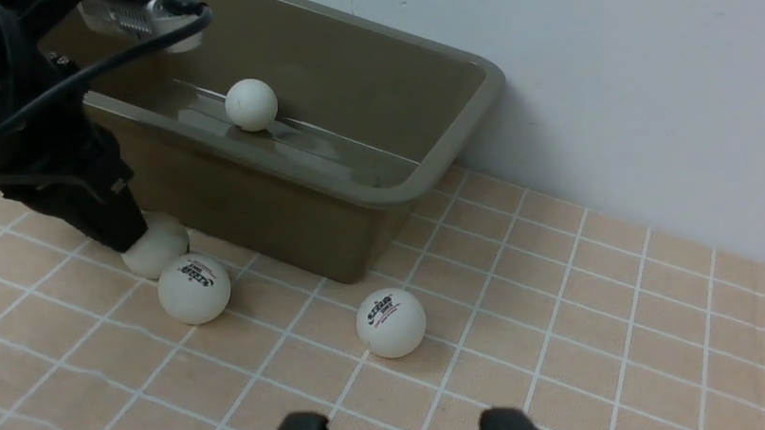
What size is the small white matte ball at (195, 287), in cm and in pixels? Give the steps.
Physical size ≈ 3.9 cm
Edge pixels: (169, 314), (220, 264)
Apparent size = √((220 - 169)² + (314 - 264)²) = 71 px
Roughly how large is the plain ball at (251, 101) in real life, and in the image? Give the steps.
Physical size ≈ 3.9 cm
Edge pixels: (251, 79), (251, 131)
Apparent size = 131 - 79 = 52 px
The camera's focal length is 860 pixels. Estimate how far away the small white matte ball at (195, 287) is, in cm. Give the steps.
Depth = focal length · physical size / apparent size = 860 · 3.9 / 71 = 47.2 cm
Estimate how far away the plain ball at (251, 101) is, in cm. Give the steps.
Depth = focal length · physical size / apparent size = 860 · 3.9 / 52 = 64.5 cm
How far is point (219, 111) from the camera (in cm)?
69.3
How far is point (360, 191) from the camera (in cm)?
47.3
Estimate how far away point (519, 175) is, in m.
0.683
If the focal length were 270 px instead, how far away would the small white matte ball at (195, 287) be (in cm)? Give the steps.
Depth = focal length · physical size / apparent size = 270 · 3.9 / 71 = 14.8 cm
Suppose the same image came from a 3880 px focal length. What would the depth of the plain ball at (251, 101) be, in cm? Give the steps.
Depth = focal length · physical size / apparent size = 3880 · 3.9 / 52 = 291.0 cm
